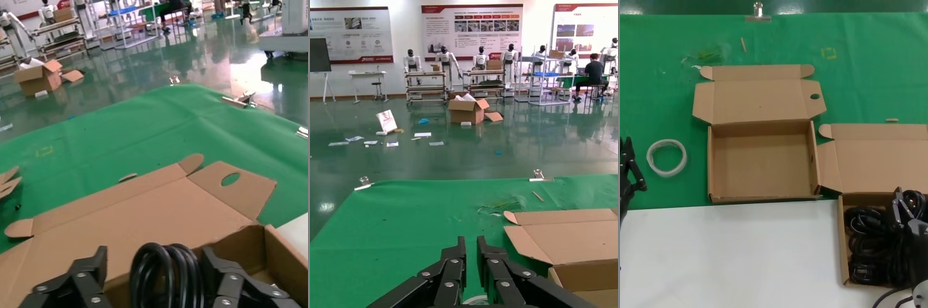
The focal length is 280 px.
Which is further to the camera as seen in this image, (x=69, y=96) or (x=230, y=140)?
(x=69, y=96)

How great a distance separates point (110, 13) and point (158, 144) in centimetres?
564.7

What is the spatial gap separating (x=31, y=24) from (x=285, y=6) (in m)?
5.331

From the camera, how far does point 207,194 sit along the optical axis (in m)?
0.334

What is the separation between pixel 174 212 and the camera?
12.88 inches

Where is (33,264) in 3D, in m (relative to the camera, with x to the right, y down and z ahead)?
(-0.134, 0.123, 0.299)

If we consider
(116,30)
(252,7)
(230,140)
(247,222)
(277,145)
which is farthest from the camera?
(116,30)

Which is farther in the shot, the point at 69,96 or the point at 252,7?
the point at 252,7

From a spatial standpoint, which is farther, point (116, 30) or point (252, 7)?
point (116, 30)

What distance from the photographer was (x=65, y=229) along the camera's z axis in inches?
14.31

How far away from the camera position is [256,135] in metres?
0.480

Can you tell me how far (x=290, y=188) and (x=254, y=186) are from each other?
9.7cm

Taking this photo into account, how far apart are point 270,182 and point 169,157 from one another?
22.2 centimetres

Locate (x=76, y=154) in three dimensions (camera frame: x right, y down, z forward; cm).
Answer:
(-15.9, 0.2, 56.1)

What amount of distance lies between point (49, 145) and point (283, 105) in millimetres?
2123

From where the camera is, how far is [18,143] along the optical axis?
68.9 cm

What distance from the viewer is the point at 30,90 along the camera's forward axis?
13.040 ft

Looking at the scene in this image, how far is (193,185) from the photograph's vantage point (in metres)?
0.373

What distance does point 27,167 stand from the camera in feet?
1.840

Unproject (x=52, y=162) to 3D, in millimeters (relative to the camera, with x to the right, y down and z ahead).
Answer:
(-208, 17, 558)

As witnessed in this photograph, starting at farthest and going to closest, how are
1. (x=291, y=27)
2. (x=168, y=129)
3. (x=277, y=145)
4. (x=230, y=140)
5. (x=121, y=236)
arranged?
(x=291, y=27) > (x=168, y=129) > (x=230, y=140) > (x=277, y=145) > (x=121, y=236)

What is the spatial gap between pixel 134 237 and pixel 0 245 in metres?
0.207

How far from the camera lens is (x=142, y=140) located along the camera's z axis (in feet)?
1.818
